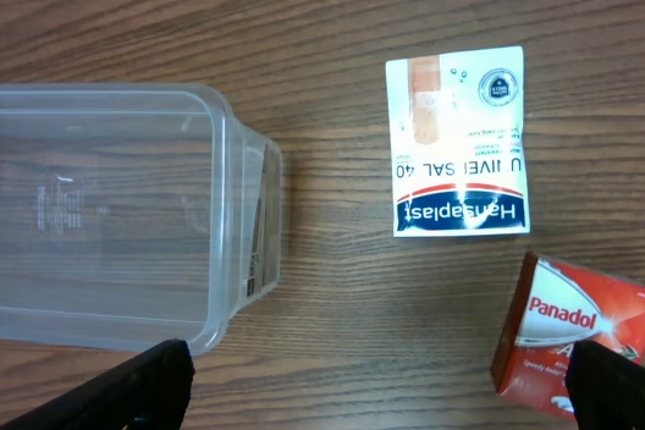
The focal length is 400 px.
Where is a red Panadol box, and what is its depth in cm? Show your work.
Location: (577, 304)
Endpoints: (552, 413), (595, 273)
Apparent size = √((595 - 552)² + (413 - 273)²) = 146 px
Physical size ≈ 8.6 cm
Depth = focal length × physical size / apparent size = 400 × 8.6 / 146 = 23.6 cm
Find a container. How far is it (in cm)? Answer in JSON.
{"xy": [134, 176], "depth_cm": 30.8}
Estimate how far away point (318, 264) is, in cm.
28.4
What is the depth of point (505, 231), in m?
0.23
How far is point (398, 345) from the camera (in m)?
0.28
